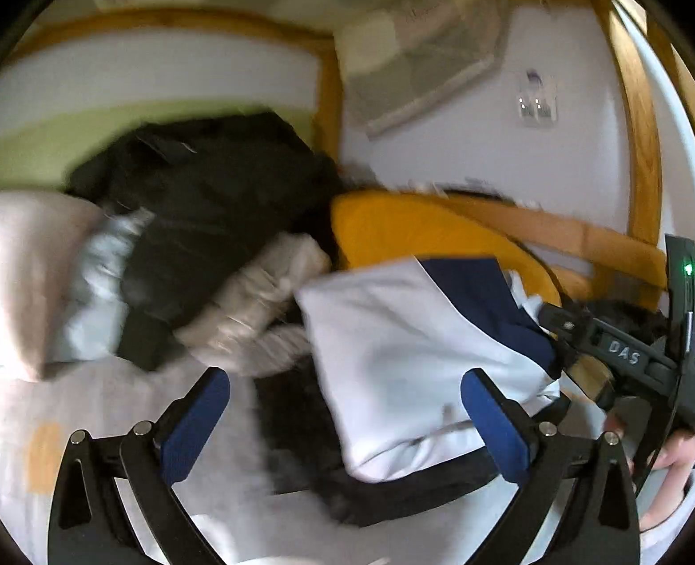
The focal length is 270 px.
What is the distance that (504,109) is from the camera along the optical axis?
19.25 inches

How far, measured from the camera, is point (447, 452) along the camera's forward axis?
0.141m

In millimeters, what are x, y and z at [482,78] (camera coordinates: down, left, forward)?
(-538, -355, 499)

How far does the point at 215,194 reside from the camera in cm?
40.2

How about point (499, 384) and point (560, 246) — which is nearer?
point (499, 384)

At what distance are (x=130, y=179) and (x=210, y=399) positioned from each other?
601 mm

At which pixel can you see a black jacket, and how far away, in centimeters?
(202,206), 38.4 centimeters

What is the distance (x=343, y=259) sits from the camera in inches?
25.14

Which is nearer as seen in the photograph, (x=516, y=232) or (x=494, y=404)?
(x=494, y=404)

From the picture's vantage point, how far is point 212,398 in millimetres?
90

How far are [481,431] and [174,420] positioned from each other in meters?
0.110

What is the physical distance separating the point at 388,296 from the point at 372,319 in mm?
30

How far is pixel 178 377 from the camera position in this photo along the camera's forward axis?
12.13 inches

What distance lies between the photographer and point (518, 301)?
0.668ft

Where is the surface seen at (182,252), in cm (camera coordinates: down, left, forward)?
(-4.5, 24.2, 34.8)

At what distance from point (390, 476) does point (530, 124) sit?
0.705 meters

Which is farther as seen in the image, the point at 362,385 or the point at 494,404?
the point at 362,385

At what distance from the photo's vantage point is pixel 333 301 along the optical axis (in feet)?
0.768

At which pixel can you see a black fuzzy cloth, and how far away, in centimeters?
[300,438], 16.8 centimeters
